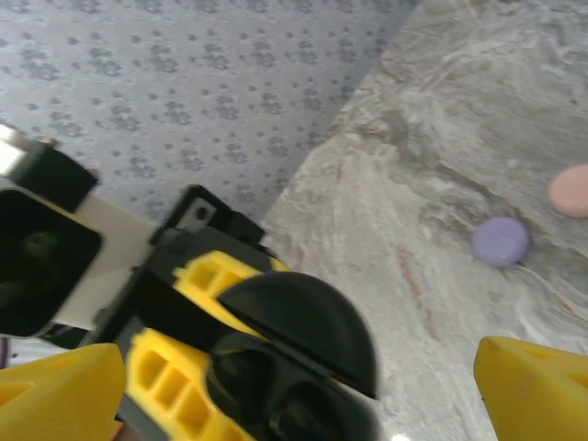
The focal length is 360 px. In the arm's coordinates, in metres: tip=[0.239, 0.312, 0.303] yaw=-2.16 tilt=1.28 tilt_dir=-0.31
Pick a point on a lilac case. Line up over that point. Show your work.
Lilac case: at (501, 241)
Where the gripper would land: (299, 356)
Gap right in the image ≈ 0.023 m
Gap up in the image ≈ 0.172 m
Image right, in the arm's axes = (cos(yaw), sin(yaw)) = (cos(-2.16), sin(-2.16)) = (-0.556, -0.831)
Image up, in the arm's axes = (-sin(yaw), cos(yaw)) = (0.831, -0.556)
Move = gap right × image right + gap up × image up = 0.023 × (-0.556, -0.831) + 0.172 × (0.831, -0.556) = (0.130, -0.115) m
Goal = tip + move = (0.239, 0.312) + (0.130, -0.115) = (0.369, 0.197) m
Length of the move = √(0.130² + (-0.115)²) = 0.174 m
Lined up before moving (within 0.02 m)? 0.174 ≥ 0.02, so no
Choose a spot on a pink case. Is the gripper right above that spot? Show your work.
Pink case: at (571, 189)
Where the gripper would land: (299, 356)
Gap right in the image ≈ 0.093 m
Gap up in the image ≈ 0.191 m
Image right, in the arm's axes = (cos(yaw), sin(yaw)) = (cos(-2.16), sin(-2.16)) = (-0.556, -0.831)
Image up, in the arm's axes = (-sin(yaw), cos(yaw)) = (0.831, -0.556)
Move = gap right × image right + gap up × image up = 0.093 × (-0.556, -0.831) + 0.191 × (0.831, -0.556) = (0.107, -0.183) m
Goal = tip + move = (0.239, 0.312) + (0.107, -0.183) = (0.346, 0.129) m
Length of the move = √(0.107² + (-0.183)²) = 0.212 m
Lined up (within 0.02 m)? 0.212 ≥ 0.02, so no
